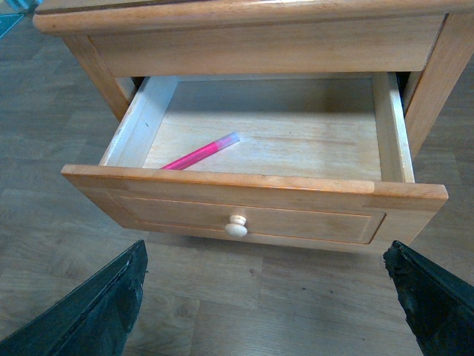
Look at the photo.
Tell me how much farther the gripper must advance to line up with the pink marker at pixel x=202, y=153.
312 mm.
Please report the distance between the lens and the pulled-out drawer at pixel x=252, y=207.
297 mm.
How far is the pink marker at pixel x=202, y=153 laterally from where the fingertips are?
Left 59 mm.
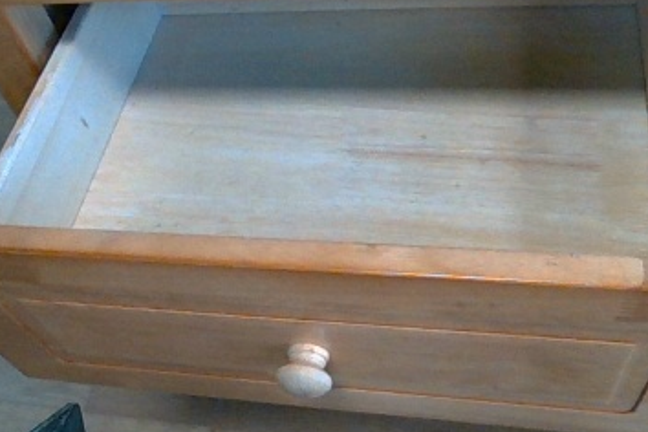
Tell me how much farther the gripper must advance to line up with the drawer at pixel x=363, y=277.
152 mm.
